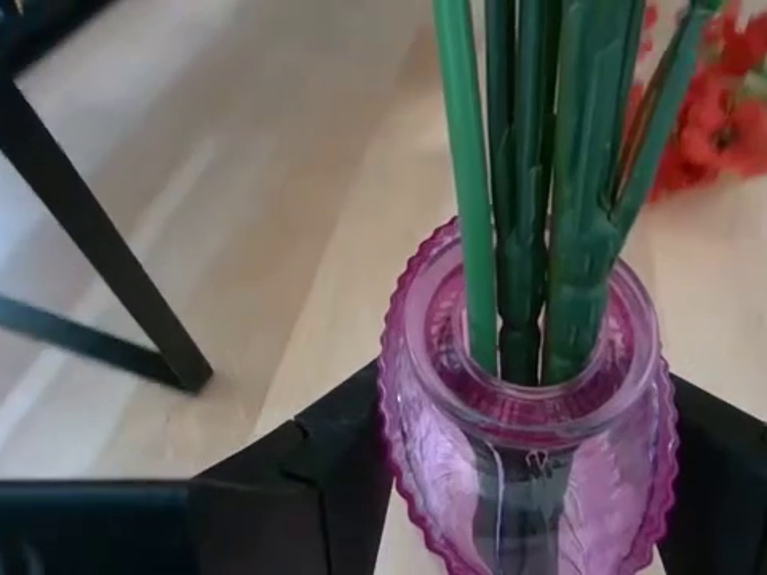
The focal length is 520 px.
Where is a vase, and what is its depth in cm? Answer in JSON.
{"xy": [534, 468], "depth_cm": 6.9}
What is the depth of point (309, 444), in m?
0.068
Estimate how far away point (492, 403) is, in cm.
7.1
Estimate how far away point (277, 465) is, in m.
0.063
